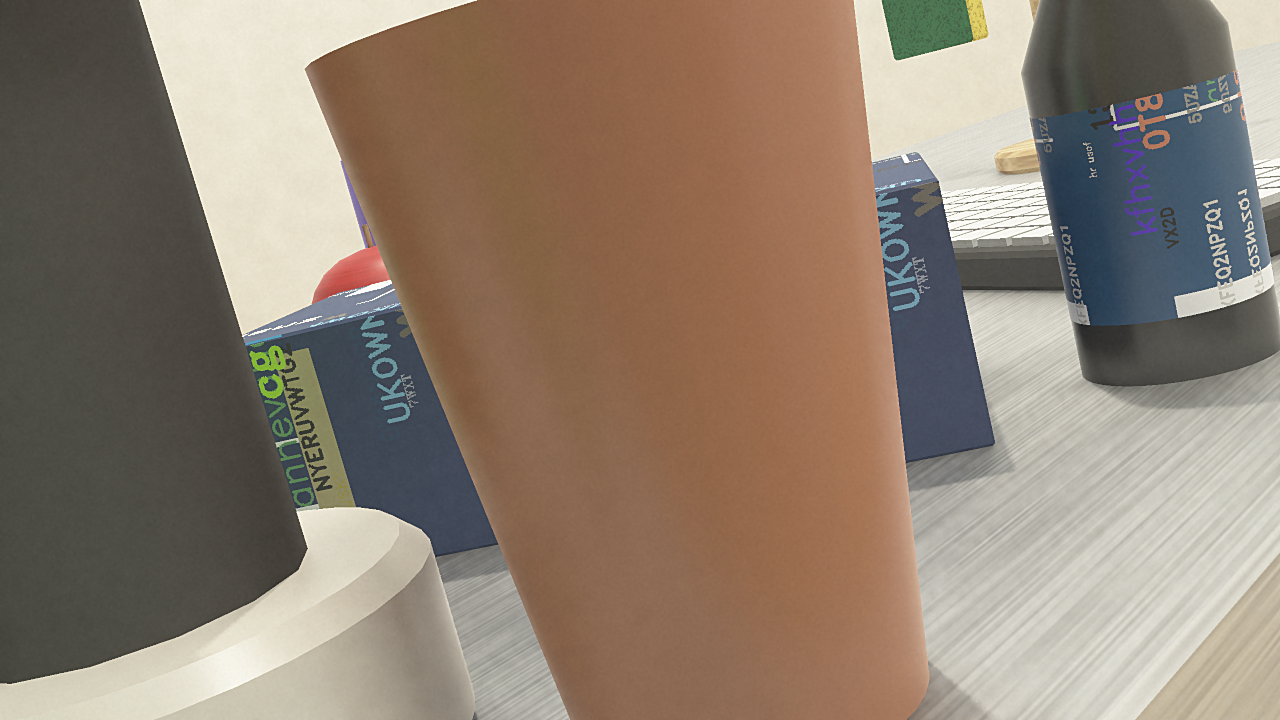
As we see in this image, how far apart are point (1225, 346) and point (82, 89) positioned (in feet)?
0.810

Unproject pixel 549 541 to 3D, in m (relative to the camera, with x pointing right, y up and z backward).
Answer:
(-0.012, -0.024, -0.179)

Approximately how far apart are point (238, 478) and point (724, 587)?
0.076 m

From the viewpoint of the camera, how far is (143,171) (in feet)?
0.640

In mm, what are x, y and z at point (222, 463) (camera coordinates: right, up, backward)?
(-61, -15, -200)

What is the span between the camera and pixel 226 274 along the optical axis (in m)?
3.174

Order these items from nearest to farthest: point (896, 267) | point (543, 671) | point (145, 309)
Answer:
point (145, 309) → point (543, 671) → point (896, 267)

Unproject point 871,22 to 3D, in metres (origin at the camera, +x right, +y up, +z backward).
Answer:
(0.564, 0.822, -3.348)

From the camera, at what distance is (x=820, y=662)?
0.587ft

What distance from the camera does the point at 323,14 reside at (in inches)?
123.48

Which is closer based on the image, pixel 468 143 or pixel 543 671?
pixel 468 143

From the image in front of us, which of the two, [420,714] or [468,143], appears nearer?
[468,143]

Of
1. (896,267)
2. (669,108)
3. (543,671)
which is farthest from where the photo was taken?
(896,267)

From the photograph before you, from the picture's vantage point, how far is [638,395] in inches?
6.55

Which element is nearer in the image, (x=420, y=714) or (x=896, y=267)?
(x=420, y=714)

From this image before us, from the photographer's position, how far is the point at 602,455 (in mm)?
170

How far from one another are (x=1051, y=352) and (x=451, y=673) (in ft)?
0.729

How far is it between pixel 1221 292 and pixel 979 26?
1.990 ft

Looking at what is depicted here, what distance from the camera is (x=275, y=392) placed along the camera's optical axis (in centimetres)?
32.8

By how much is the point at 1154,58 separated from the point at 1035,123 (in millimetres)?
33

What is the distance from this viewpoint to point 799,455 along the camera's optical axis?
17.2cm

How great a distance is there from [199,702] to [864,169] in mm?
110

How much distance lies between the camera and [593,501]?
6.79 inches
